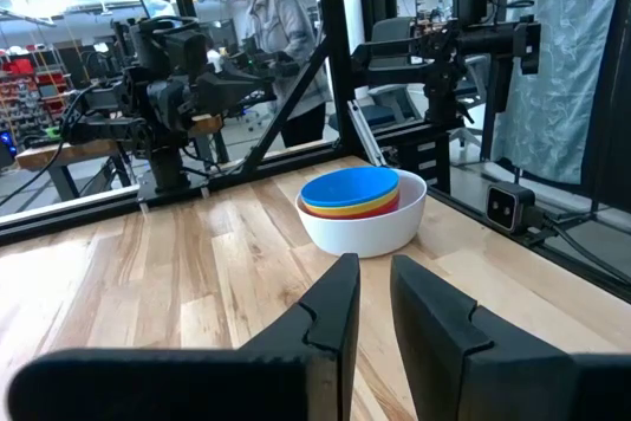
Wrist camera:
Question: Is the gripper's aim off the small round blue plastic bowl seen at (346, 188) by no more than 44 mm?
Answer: No

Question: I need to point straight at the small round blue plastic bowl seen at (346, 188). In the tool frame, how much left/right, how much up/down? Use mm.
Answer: 7 to the left, 91 down

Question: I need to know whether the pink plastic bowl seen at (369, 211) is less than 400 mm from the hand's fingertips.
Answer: Yes

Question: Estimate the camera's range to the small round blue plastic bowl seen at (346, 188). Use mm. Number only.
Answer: 519

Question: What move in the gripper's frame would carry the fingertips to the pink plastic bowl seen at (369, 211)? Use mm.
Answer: 17 to the right, 86 down, 298 forward

